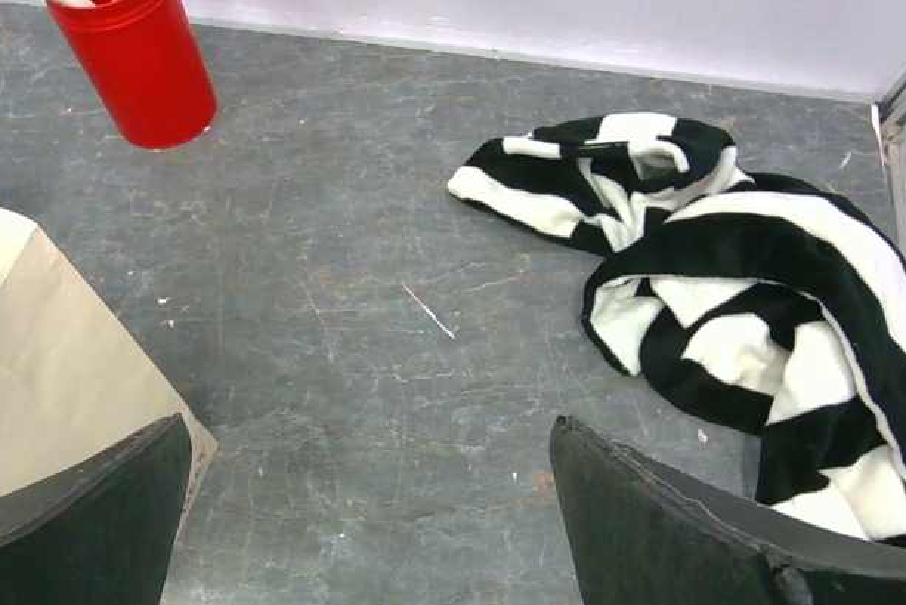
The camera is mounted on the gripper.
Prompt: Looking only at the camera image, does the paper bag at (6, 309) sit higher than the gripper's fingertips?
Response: yes

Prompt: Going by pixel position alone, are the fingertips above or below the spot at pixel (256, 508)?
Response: above

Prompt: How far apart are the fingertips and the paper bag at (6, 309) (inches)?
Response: 7.1

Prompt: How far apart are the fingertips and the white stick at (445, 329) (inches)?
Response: 15.2

